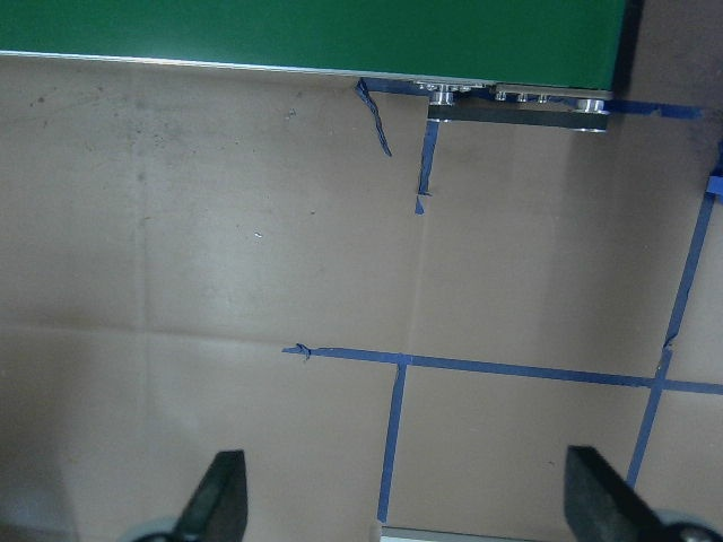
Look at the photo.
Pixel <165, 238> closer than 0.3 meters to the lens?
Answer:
No
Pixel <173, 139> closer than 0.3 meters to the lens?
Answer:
No
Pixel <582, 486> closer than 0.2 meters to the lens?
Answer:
Yes
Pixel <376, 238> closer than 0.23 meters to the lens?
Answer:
No
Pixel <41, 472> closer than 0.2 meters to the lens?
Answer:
No
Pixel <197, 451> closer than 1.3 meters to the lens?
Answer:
Yes
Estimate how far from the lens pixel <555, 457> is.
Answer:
0.517 meters
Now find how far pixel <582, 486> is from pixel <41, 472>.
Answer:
0.594 meters
